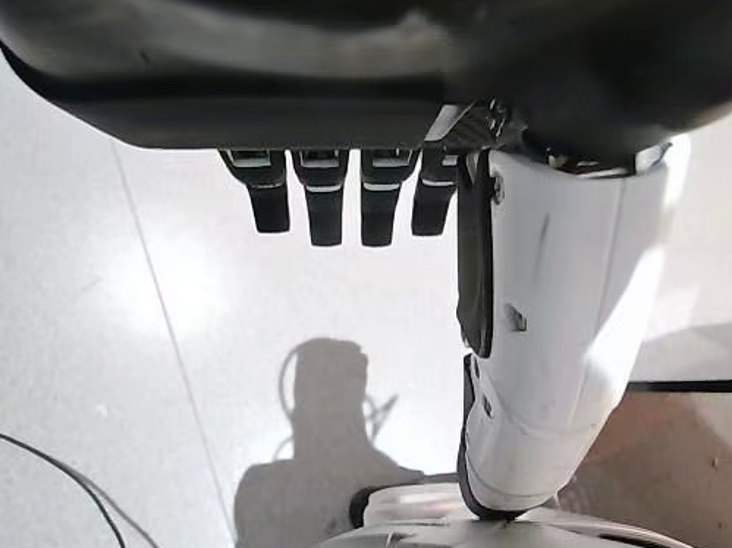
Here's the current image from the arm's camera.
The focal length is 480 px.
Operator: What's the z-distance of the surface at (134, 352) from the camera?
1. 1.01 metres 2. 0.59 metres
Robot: 2
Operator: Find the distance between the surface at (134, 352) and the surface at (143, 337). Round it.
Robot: 0.02 metres
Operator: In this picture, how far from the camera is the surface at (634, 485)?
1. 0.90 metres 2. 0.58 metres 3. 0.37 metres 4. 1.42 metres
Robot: 2
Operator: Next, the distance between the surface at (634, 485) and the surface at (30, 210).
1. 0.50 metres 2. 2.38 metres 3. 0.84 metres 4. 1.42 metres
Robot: 3
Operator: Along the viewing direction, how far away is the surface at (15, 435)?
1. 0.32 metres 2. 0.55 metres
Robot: 2
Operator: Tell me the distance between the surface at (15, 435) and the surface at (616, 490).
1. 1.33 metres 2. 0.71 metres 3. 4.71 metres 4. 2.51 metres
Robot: 2
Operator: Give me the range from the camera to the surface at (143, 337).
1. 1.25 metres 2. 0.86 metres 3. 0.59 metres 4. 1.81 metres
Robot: 3
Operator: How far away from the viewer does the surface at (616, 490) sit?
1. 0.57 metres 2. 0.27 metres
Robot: 1
